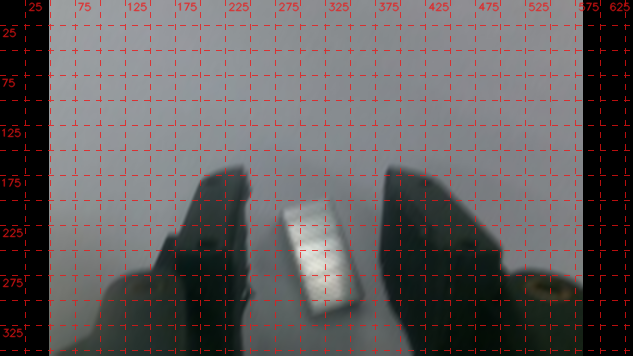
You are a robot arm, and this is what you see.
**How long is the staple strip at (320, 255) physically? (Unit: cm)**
2.4 cm

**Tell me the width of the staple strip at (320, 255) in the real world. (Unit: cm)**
1.2 cm

